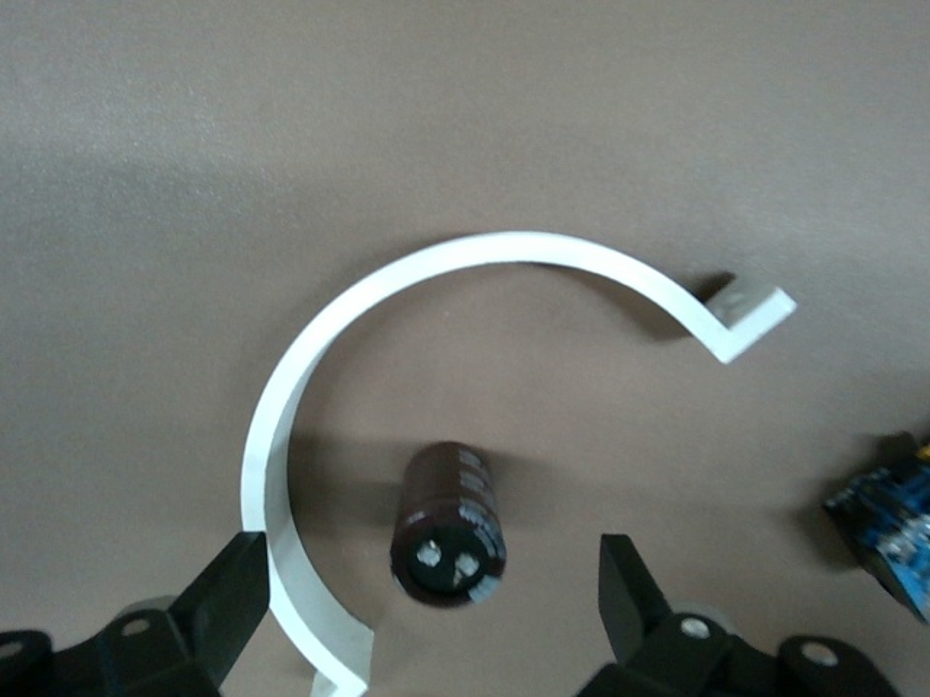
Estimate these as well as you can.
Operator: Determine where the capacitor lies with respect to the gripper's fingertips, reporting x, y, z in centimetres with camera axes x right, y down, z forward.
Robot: (0.4, -1.3, -2.0)
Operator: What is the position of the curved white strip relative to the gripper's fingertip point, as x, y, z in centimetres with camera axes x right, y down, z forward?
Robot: (8.6, -7.4, -1.0)
